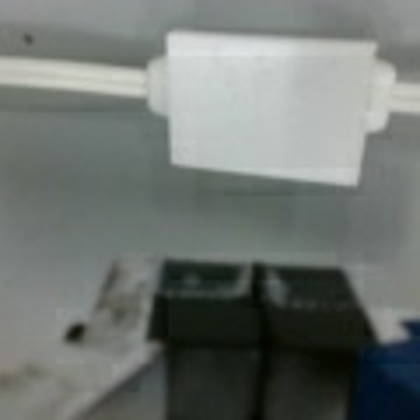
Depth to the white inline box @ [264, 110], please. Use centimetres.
11.5 centimetres
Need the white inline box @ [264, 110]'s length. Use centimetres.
5.8 centimetres
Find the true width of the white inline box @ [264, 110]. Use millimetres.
30 millimetres
